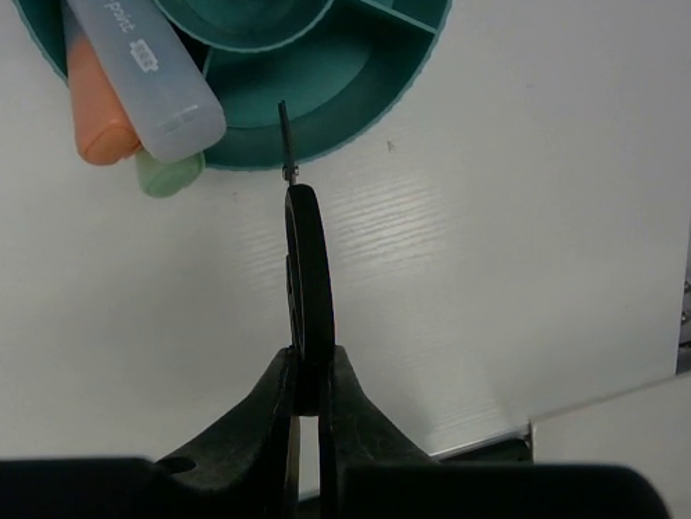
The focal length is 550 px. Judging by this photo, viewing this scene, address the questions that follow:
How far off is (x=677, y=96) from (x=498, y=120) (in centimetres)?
11.6

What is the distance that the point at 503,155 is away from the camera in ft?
1.091

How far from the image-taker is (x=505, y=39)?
304 mm

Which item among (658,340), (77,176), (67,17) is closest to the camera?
(67,17)

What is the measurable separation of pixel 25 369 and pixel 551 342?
355 millimetres

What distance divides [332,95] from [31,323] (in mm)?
220

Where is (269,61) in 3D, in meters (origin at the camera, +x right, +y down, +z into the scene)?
(-0.035, -0.090, 0.254)

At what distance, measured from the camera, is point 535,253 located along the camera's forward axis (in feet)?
1.204

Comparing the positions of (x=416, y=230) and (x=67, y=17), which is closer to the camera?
(x=67, y=17)

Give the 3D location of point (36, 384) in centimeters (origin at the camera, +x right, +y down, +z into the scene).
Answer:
(-19.3, 7.8, 33.3)

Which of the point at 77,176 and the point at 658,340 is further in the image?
the point at 658,340

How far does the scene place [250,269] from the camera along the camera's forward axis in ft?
1.084

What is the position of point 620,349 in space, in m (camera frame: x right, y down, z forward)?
(0.210, 0.069, 0.419)

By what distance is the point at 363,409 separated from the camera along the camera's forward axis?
0.096 m

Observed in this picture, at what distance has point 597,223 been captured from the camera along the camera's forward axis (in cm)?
36.6

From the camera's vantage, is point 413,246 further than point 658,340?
No

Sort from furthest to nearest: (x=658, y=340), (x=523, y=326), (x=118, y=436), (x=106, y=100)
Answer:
(x=658, y=340) → (x=523, y=326) → (x=118, y=436) → (x=106, y=100)

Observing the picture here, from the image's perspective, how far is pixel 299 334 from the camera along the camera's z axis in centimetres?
14.2

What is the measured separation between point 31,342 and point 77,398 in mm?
48

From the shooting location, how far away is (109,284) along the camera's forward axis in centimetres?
31.6

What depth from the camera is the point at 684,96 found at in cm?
34.0

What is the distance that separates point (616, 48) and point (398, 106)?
5.13 inches

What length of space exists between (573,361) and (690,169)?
0.507 feet
